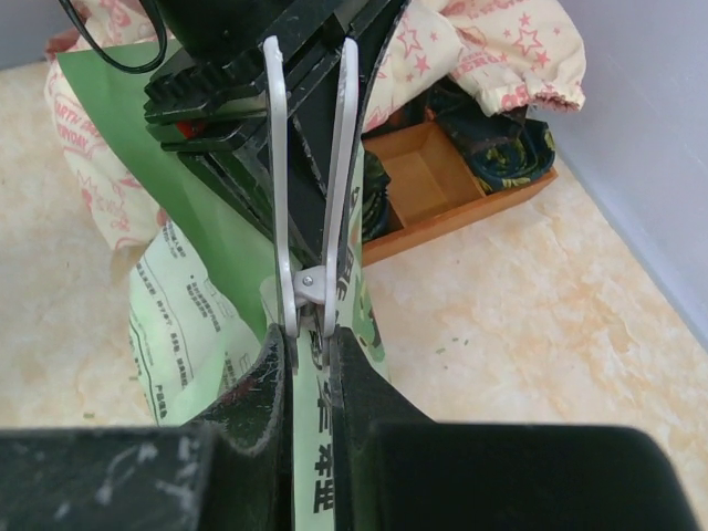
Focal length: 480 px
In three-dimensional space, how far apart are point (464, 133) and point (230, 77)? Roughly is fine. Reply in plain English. The distance is about 31 centimetres.
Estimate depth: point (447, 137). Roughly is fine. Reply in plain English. 43 centimetres, roughly.
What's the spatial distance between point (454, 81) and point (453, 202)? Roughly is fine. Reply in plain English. About 11 centimetres, straight-line.
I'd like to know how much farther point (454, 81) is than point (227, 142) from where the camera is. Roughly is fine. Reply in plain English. Close to 28 centimetres.
